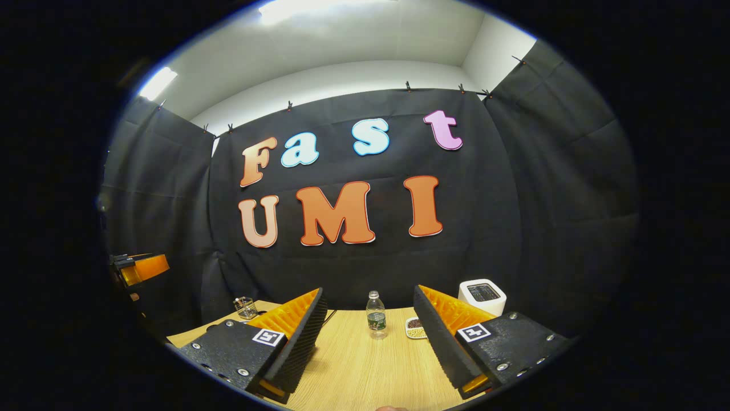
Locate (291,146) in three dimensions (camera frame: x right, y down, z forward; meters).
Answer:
(-0.430, -0.418, 0.927)

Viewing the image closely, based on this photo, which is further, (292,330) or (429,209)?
(429,209)

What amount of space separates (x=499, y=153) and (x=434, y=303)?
1.056 m

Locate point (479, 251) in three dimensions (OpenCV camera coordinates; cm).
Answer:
(56.5, 23.1, 75.9)

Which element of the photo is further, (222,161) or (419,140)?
(222,161)

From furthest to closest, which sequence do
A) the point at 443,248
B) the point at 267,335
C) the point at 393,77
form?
the point at 393,77
the point at 443,248
the point at 267,335

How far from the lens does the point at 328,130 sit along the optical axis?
0.912m

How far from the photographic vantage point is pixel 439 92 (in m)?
0.869

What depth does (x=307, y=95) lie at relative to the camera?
0.979 m

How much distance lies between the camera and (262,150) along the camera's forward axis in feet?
3.100

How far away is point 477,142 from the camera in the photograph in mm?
804

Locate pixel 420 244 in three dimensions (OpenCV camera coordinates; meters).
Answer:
(0.250, 0.177, 0.811)

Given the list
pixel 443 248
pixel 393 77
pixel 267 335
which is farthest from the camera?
pixel 393 77

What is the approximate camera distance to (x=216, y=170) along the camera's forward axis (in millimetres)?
945

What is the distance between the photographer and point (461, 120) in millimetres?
834

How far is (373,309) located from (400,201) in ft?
1.779

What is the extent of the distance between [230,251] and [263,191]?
1.695 feet

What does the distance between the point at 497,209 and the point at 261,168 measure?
52.60 inches

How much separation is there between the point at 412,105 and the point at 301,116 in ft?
2.222

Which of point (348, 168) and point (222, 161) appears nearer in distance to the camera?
point (348, 168)

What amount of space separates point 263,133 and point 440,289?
58.90 inches

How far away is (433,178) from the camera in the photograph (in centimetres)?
82.6

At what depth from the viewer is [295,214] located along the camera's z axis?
0.875 m
